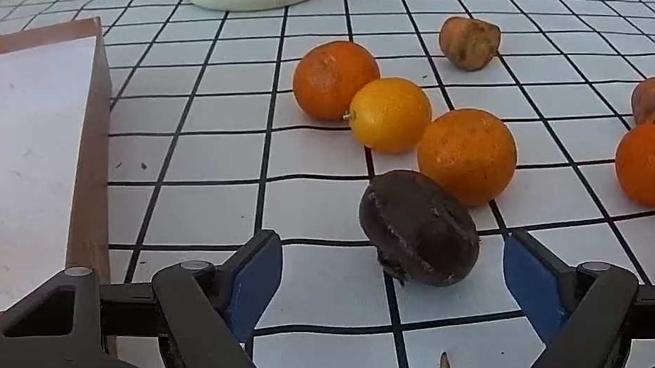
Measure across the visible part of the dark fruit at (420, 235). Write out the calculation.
Actual size ≈ 4.3 cm
Endpoints: (366, 190), (467, 275)
Size in pixels = sqrt((467 - 366)^2 + (275 - 190)^2) = 132 px
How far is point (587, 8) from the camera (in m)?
0.437
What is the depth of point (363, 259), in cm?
18.4
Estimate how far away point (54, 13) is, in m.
0.394
